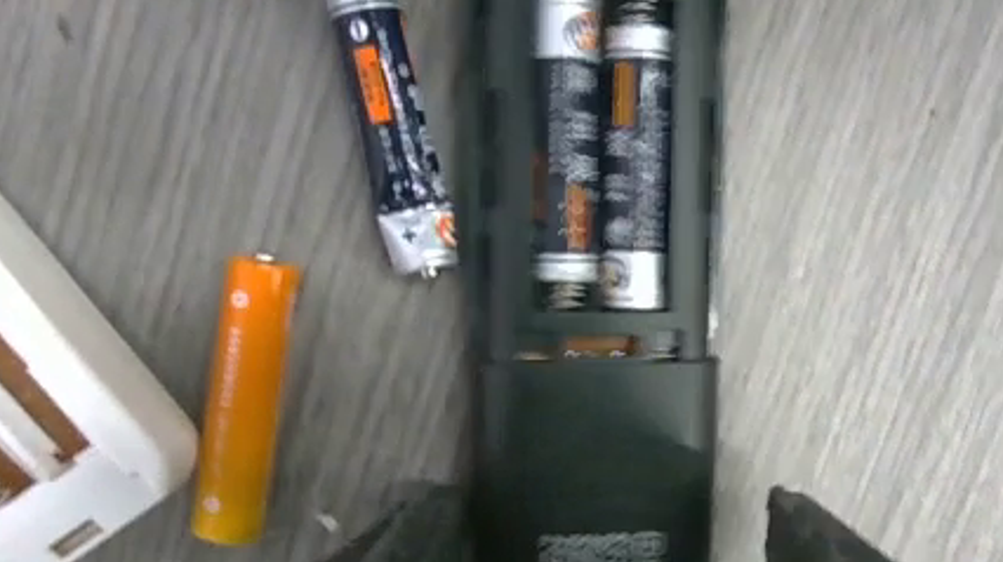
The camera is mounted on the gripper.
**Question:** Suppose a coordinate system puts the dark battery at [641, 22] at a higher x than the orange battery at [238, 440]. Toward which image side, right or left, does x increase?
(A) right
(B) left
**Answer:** A

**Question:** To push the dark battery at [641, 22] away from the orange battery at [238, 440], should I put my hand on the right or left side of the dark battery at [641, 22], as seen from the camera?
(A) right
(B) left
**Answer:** B

